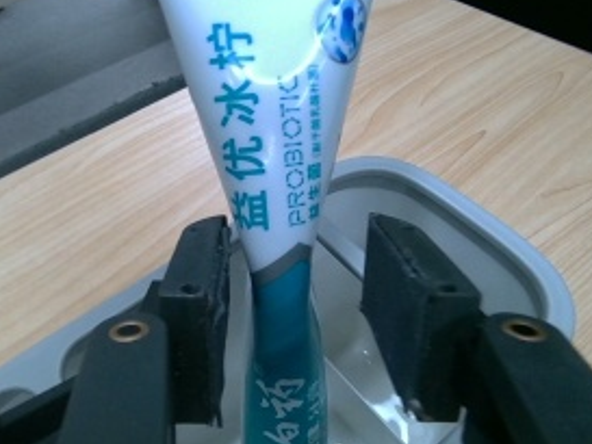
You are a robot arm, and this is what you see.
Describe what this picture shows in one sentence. A black gripper is around a white and teal toothpaste tube with Chinese writing on it, above a grey holder on a wood-grain surface.
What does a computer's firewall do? Filters network traffic to block unwanted connections
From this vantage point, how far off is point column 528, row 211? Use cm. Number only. 28.2
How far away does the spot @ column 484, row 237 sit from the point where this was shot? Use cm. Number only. 13.1
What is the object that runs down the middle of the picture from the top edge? A toothpaste tube
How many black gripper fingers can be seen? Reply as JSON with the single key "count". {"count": 2}
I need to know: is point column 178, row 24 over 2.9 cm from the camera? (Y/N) Y.
